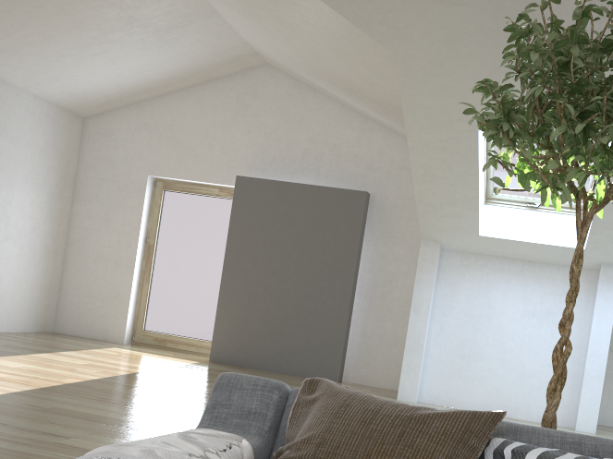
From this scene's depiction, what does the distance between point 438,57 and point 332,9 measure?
2.71 feet

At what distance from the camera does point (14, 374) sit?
6477 mm

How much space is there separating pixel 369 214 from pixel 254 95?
207 cm

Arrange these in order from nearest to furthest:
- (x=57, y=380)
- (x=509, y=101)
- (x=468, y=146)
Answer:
(x=509, y=101) → (x=57, y=380) → (x=468, y=146)

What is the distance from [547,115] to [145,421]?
12.0 ft

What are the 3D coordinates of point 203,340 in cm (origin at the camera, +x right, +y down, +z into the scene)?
(-129, 141, 1041)

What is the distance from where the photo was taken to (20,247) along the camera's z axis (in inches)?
392

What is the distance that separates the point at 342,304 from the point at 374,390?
3.49ft

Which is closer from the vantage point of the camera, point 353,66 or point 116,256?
point 353,66

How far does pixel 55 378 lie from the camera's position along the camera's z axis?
21.6 feet

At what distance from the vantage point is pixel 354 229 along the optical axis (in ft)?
31.3

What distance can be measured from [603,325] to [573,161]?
6222mm

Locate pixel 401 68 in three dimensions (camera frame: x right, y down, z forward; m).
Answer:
(0.71, -1.19, 6.25)

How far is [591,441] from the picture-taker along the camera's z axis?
6.58ft

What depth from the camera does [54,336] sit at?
10157 millimetres

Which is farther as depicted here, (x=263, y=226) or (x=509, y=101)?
(x=263, y=226)

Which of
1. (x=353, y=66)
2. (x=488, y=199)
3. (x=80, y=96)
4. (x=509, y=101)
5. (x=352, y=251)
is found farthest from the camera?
(x=80, y=96)

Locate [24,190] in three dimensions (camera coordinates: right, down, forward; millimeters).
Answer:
(-3256, -426, 9932)

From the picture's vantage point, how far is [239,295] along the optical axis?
32.2ft

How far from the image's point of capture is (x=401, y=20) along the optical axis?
5.80 m

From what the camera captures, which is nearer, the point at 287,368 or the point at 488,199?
the point at 488,199

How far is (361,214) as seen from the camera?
31.3 ft

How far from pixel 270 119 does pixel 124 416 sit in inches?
223
